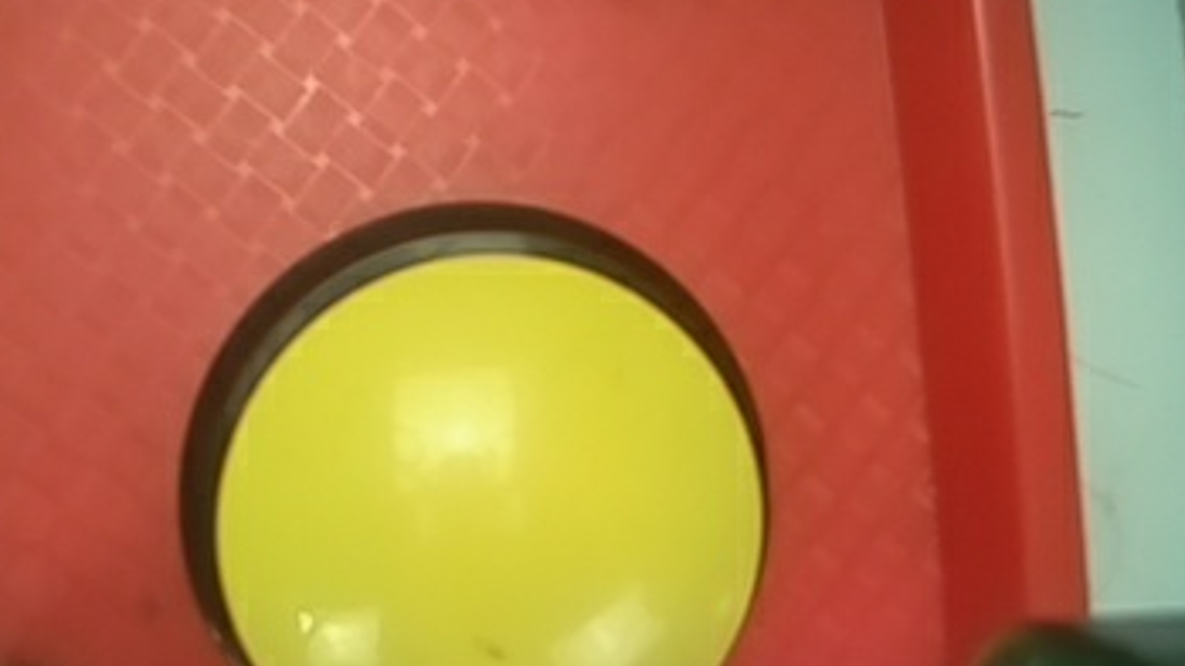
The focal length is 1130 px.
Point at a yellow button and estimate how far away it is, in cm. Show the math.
Pixel: (490, 494)
Edge pixels: (215, 523), (762, 523)
Apparent size = 762 - 215 = 547 px
True size ~ 6.9 cm
Distance from the camera = focal length * true size / apparent size = 1130 * 6.9 / 547 = 14.3 cm
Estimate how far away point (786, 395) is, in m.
0.18
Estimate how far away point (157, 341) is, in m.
0.17
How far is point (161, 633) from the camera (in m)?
0.17
